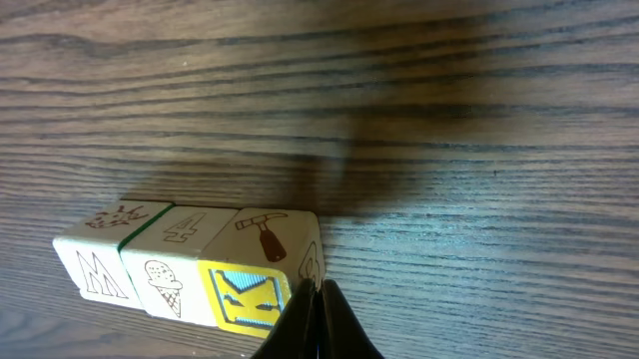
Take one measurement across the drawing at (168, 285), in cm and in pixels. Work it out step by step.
True span ≈ 1.6 cm
Opposite edges: (147, 261), (180, 300)
Apparent span = sqrt((180 - 147)^2 + (300 - 261)^2) = 51 px
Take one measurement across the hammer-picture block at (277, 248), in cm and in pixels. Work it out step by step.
True span ≈ 4.4 cm
Opposite edges: (214, 311), (313, 214)
Apparent span = sqrt((313 - 214)^2 + (311 - 214)^2) = 139 px
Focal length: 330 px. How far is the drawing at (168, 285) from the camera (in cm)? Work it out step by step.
Distance from the camera = focal length * true span / apparent span = 330 * 1.6 / 51 = 10.4 cm
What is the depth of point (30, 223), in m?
0.17
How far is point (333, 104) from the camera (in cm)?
9.4
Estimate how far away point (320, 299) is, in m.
0.08
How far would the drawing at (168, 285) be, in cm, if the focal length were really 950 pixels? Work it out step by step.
Distance from the camera = focal length * true span / apparent span = 950 * 1.6 / 51 = 29.8 cm
